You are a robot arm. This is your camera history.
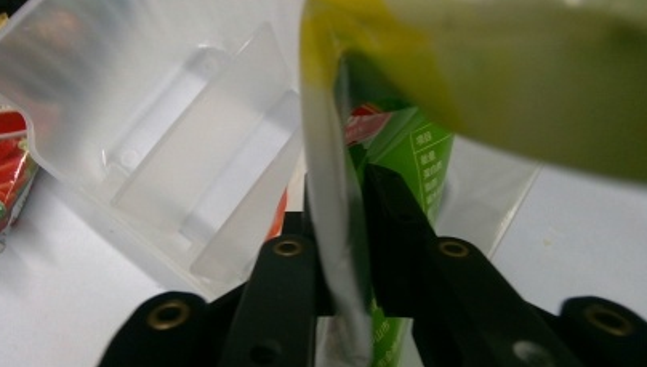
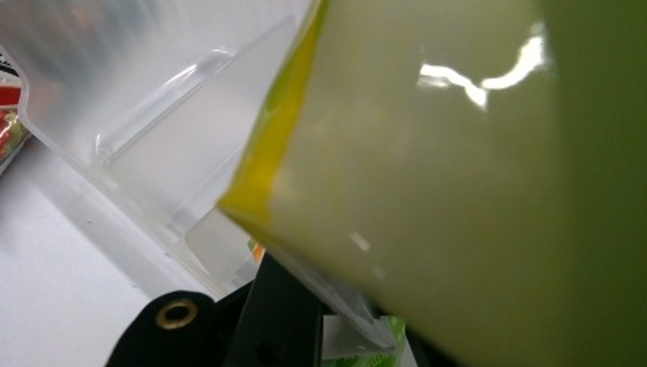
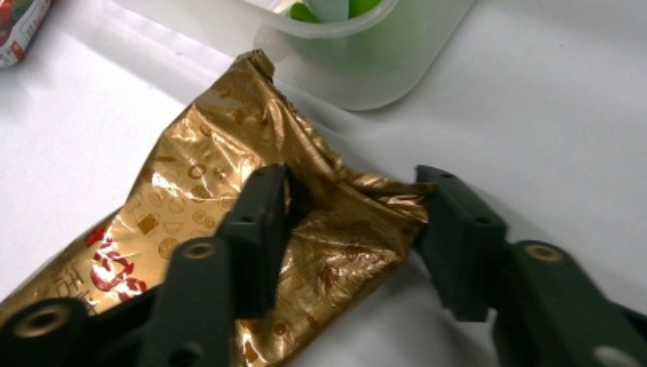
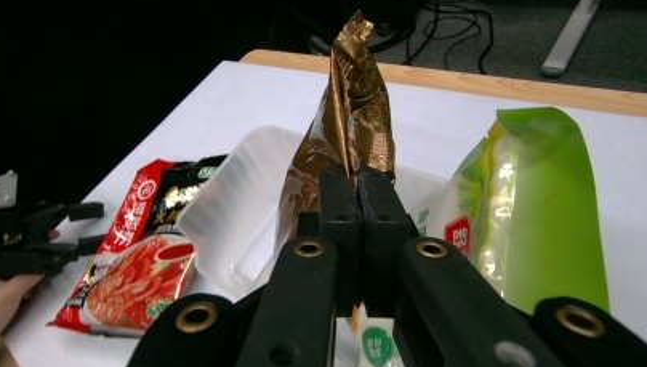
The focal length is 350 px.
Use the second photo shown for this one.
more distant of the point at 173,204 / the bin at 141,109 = the bin at 141,109
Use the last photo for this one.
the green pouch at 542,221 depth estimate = 13.1 cm
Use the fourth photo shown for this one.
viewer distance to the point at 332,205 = 8.8 cm
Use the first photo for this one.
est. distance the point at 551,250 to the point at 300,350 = 19.9 cm
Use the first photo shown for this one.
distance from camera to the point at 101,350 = 20.2 cm
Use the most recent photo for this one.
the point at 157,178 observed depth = 43.9 cm
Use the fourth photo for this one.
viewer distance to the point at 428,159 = 36.5 cm
